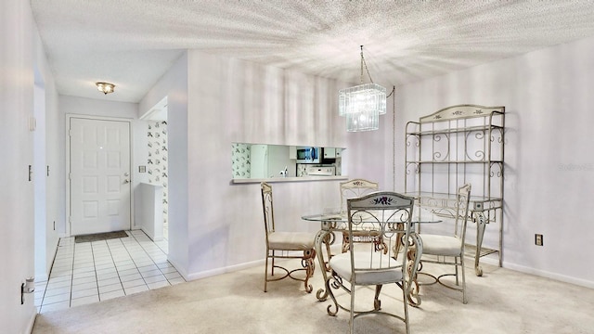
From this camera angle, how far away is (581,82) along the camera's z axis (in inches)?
114

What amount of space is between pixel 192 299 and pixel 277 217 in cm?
138

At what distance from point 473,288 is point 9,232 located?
137 inches

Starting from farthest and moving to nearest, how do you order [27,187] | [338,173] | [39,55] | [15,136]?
1. [338,173]
2. [39,55]
3. [27,187]
4. [15,136]

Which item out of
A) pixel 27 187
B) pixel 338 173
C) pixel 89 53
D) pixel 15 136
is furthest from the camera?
pixel 338 173

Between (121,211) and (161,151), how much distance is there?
1273 millimetres

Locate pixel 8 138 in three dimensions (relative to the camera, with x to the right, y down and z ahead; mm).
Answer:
(-1543, -152, 1622)

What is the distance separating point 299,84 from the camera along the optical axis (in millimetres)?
3943

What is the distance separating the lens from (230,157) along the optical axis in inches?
132

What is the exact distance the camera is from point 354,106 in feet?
9.80

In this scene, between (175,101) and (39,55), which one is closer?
(39,55)

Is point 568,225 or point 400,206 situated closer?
point 400,206

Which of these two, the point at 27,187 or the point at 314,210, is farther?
the point at 314,210

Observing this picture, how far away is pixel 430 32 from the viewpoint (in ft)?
8.93

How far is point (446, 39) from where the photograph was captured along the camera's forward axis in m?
2.87

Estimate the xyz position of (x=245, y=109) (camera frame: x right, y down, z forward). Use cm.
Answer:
(-59, -66, 346)

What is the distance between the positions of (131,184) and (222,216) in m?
3.17

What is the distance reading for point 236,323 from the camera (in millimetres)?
2205

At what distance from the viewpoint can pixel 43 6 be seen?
222cm

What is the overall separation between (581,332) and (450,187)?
212cm

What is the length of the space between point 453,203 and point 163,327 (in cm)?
332

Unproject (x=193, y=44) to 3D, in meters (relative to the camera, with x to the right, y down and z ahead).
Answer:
(-1.02, -1.20, 2.97)

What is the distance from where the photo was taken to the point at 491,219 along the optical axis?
11.6 feet
